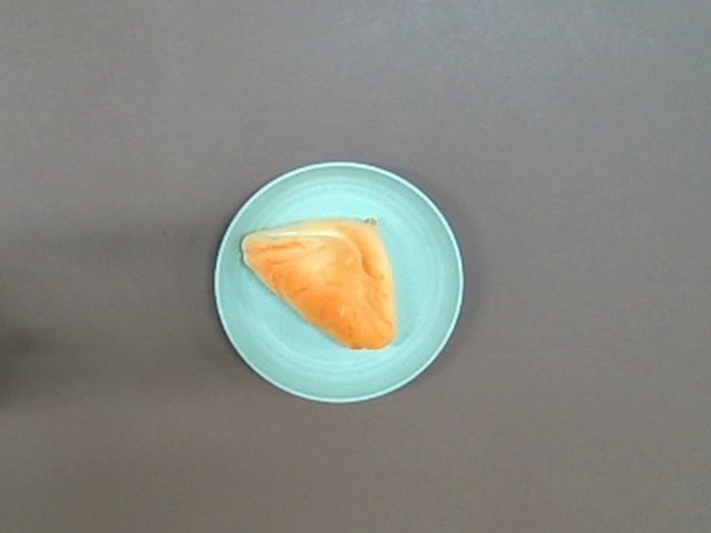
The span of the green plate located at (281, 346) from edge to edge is 201 mm.
